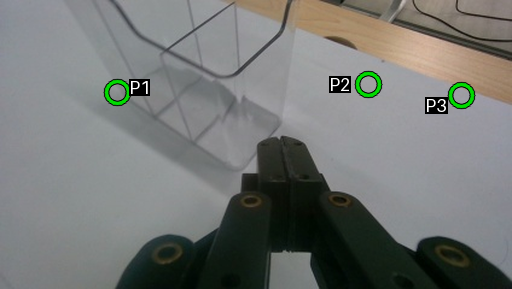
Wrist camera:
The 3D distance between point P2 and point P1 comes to 21.6 cm.
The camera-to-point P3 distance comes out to 22.2 cm.
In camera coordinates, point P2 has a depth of 22.8 cm.
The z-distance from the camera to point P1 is 22.4 cm.
